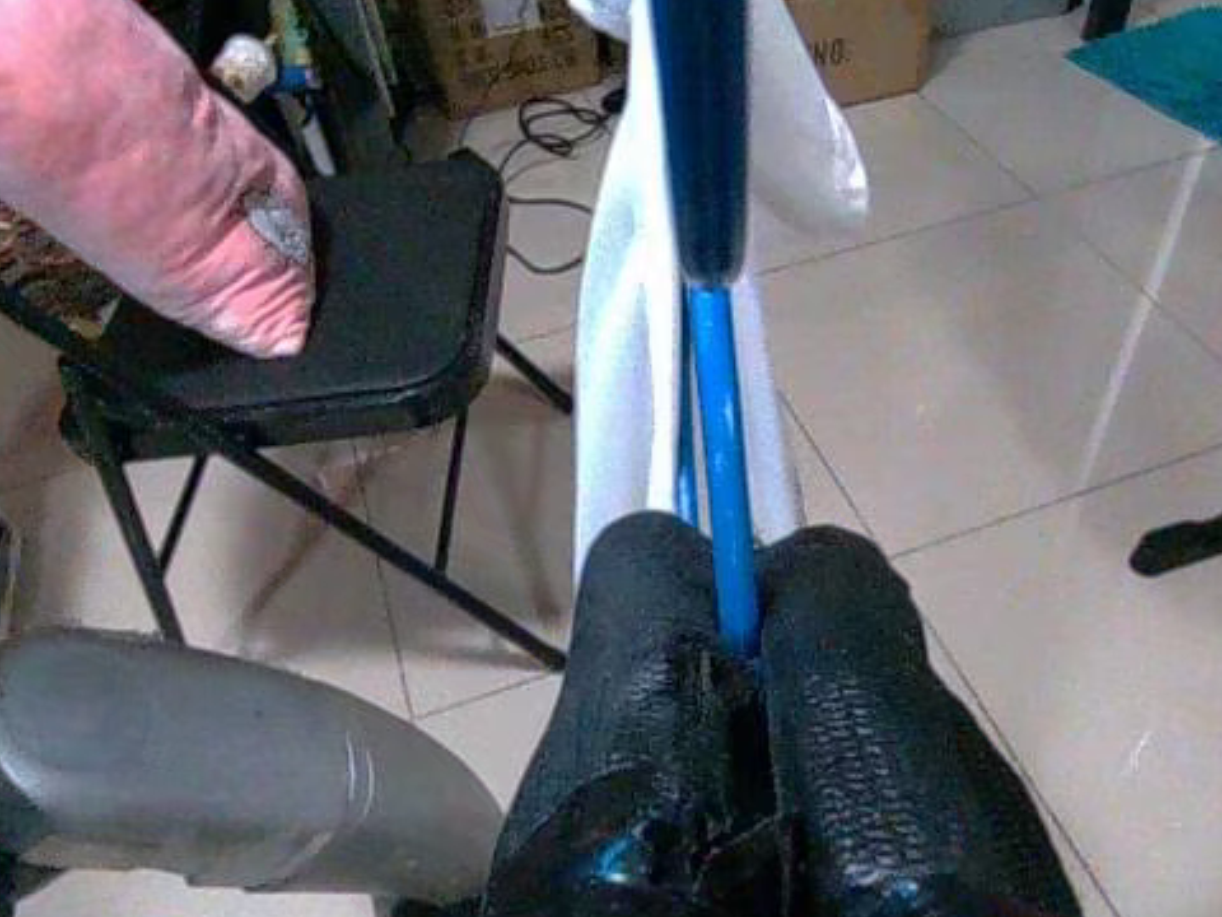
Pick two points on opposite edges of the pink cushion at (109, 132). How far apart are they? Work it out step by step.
Physical size ≈ 19.1 cm
Edge pixels: (43, 224), (175, 43)
Size in pixels = sqrt((175 - 43)^2 + (224 - 43)^2) = 224 px
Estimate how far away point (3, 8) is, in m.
0.720
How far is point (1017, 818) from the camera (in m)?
0.063
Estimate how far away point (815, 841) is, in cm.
6.2
